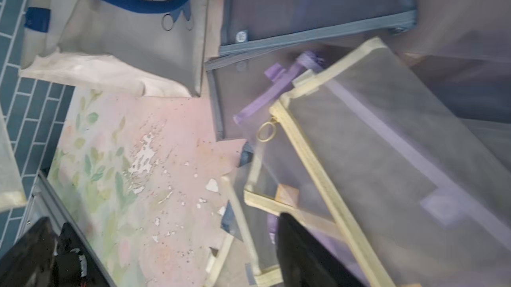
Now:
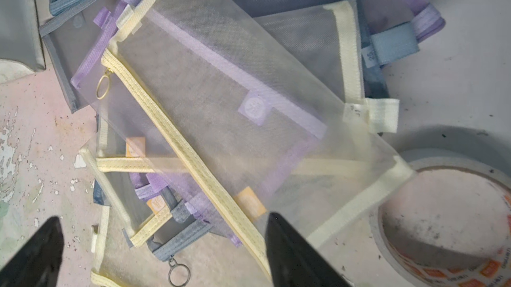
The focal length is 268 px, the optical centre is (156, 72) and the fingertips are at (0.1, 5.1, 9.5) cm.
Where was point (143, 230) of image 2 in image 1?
[270, 274]
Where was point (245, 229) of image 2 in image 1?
out of view
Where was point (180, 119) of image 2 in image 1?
[346, 187]
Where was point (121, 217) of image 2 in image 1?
[248, 253]
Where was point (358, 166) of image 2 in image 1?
out of view
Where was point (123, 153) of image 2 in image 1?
[272, 195]
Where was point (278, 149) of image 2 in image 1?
[467, 260]
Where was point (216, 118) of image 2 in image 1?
[390, 201]
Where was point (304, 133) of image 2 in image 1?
[507, 256]
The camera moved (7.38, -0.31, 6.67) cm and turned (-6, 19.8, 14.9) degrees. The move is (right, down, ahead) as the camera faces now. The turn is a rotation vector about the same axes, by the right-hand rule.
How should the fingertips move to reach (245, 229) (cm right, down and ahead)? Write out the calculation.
Match in image 1: out of view, so can't triangulate
Estimated depth ~ 19.2 cm
Right of the camera ~ 6.4 cm
Down from the camera ~ 10.5 cm
From the fingertips = (right, down, depth) - fingertips = (6.4, 10.5, 19.2) - (0.1, 5.1, 9.5) = (6.3, 5.4, 9.7) cm
Would the fingertips close on that exact spot? no
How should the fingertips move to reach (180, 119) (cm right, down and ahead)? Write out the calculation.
Match in image 1: (346, 187)
Lens distortion: small
With the camera's turn undone = (346, 187) rotated by (6, -19.8, -14.9) degrees = (243, 108)
Parallax in x = 243 - 180 = 63 px
Pixels from centre = 243 - 156 = 87 px
Depth = (focal length * move right - pixels from centre * move ahead) / parallax = (268 * 7.38 - 87 * 6.67) / 63 = (1977.84 - 580.29) / 63 = 1397.55 / 63 = 22.2 cm
Right of the camera ~ 2.0 cm
Down from the camera ~ 3.7 cm
From the fingertips = (right, down, depth) - fingertips = (2.0, 3.7, 22.2) - (0.1, 5.1, 9.5) = (1.9, -1.4, 12.7) cm
Would the fingertips close on that exact spot? no
